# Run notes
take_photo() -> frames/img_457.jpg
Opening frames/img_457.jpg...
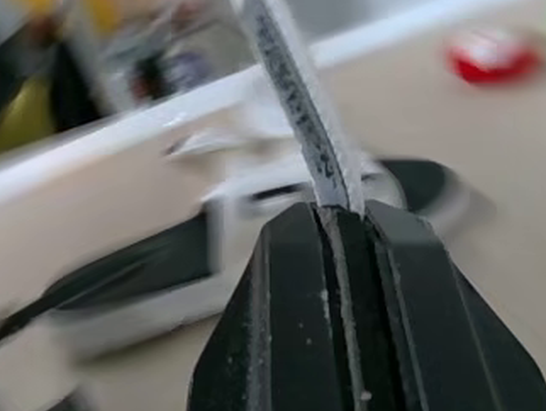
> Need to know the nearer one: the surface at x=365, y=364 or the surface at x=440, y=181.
the surface at x=365, y=364
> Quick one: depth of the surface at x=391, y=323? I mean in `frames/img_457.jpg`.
6.5 centimeters
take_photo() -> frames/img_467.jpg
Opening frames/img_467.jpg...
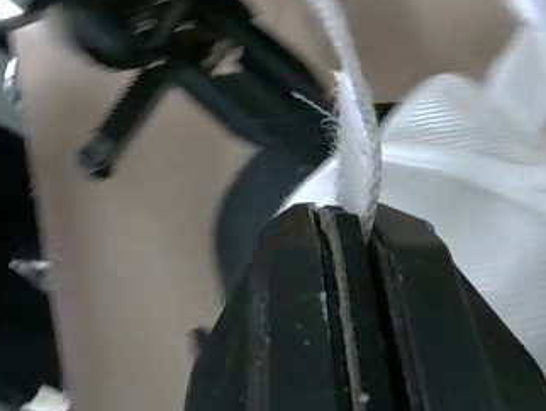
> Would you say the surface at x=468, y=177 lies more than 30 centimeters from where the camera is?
no
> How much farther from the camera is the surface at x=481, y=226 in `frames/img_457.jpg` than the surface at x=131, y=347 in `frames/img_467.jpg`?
13.2 centimeters
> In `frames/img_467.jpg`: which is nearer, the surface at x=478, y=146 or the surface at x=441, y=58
the surface at x=478, y=146
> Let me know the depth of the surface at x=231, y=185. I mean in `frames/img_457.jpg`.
40.5 centimeters
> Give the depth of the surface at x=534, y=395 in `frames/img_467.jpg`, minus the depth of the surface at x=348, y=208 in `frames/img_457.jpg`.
-2.8 centimeters
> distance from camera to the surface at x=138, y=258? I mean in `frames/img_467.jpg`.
26.3 centimeters
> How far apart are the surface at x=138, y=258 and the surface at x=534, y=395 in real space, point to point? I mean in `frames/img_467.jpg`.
21.5 centimeters
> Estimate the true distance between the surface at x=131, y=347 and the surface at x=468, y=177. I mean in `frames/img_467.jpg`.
15.8 centimeters
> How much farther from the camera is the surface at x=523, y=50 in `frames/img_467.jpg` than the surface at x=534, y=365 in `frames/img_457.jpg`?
10.1 centimeters
